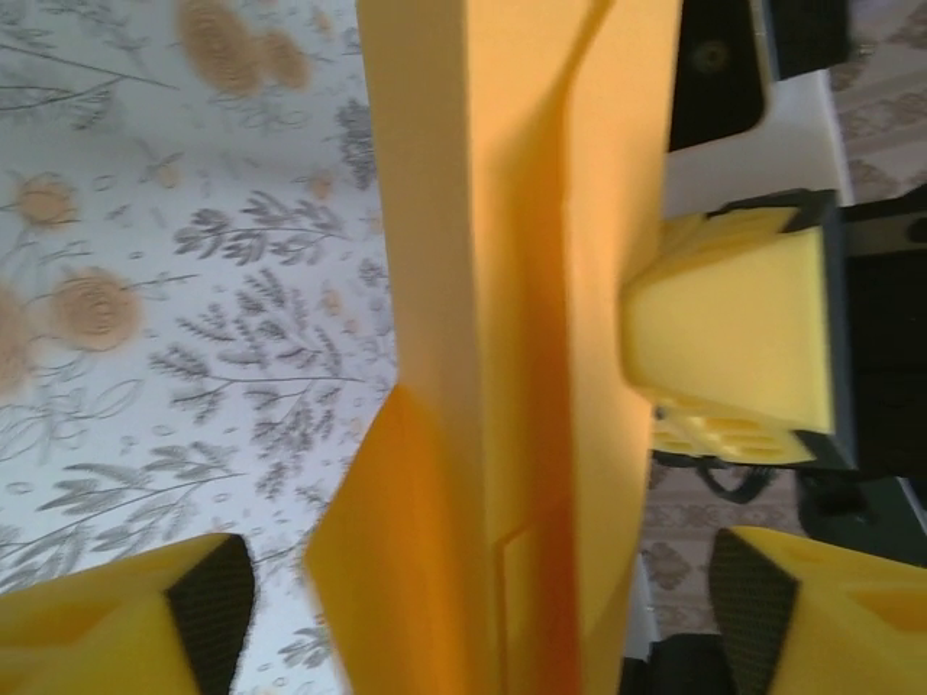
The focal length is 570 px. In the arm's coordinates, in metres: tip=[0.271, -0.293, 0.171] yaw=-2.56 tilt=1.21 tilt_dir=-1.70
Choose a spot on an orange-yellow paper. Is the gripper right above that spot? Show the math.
Orange-yellow paper: pixel (536, 413)
Going straight down, the gripper lands at: (479, 554)
Offset right in the image ~ -0.012 m (as if seen from straight overhead; perspective puts the point's pixel right of the landing spot)
Offset up in the image ~ 0.020 m
Image right, in the arm's axes = (cos(yaw), sin(yaw)) = (cos(-2.56), sin(-2.56)) = (-0.836, -0.549)
Image up, in the arm's axes = (-sin(yaw), cos(yaw)) = (0.549, -0.836)
Move = offset right * image right + offset up * image up = -0.012 * (-0.836, -0.549) + 0.020 * (0.549, -0.836) = (0.021, -0.010) m
Goal = tip + move = (0.271, -0.293) + (0.021, -0.010) = (0.292, -0.303) m
Length of the move = sqrt(0.021**2 + (-0.010)**2) = 0.023 m
Lined up (within 0.02 m)? 0.023 >= 0.02, so no
